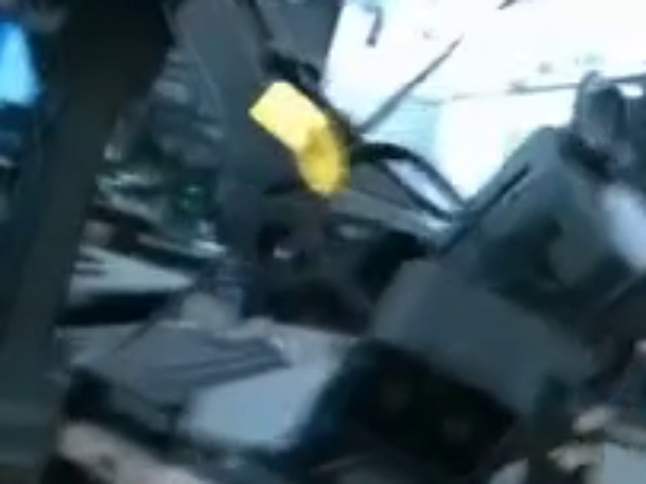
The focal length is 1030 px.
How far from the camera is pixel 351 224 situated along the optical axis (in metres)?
0.366

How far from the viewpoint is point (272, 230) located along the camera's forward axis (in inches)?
15.06

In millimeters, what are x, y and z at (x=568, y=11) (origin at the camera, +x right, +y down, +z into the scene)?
(1085, -1007, 4684)

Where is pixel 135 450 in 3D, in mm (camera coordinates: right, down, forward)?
(-52, 58, 283)

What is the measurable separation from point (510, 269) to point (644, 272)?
0.039 metres

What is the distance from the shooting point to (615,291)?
301 millimetres

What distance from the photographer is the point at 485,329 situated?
26.3cm

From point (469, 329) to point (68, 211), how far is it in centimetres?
35.6

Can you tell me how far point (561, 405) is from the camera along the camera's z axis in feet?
0.872

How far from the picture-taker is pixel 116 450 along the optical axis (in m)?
0.281

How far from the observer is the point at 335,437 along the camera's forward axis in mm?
281

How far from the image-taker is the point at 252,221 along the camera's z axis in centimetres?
39.2

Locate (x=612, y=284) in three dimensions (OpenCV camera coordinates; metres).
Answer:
(0.084, 0.013, 0.300)

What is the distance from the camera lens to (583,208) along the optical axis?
304 mm
